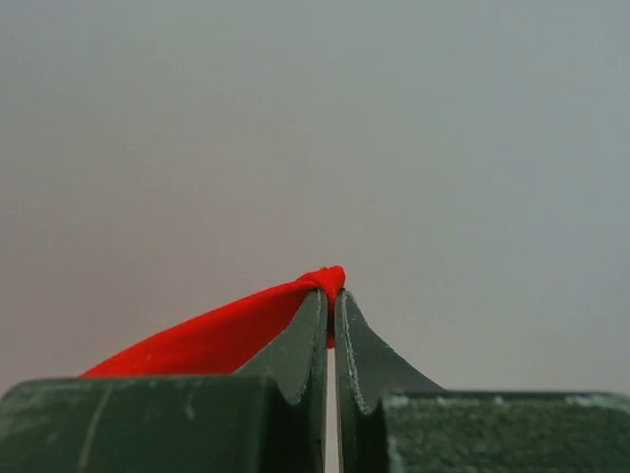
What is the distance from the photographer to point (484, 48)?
1.393 feet

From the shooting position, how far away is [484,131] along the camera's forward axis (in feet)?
1.40

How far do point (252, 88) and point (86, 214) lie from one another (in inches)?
7.77

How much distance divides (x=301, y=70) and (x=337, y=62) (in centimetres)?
3.4

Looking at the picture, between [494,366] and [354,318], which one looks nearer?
[354,318]

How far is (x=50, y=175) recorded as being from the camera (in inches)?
17.07

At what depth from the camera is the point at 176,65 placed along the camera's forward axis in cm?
42.9

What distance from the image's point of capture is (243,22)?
0.43 metres

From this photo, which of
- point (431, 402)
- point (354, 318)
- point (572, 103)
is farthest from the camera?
point (572, 103)

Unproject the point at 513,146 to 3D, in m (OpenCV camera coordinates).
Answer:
(0.191, -0.086, 0.425)

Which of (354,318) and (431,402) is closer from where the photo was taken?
(431,402)

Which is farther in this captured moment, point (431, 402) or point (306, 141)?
point (306, 141)

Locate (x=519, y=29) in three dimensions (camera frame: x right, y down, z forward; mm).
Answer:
(197, -199, 424)

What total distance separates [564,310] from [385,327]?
0.590 feet

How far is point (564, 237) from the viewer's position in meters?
0.43

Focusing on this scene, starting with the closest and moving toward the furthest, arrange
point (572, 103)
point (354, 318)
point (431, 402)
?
point (431, 402)
point (354, 318)
point (572, 103)

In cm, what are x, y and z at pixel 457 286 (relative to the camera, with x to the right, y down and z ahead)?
(13.8, 4.8, 43.0)

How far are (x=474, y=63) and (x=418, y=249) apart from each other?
0.19m

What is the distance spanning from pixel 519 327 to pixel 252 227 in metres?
0.28

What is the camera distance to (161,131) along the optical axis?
1.408 feet

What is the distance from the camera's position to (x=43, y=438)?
0.03 m

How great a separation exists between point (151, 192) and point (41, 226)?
0.11 m

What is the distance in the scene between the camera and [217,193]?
1.408 feet
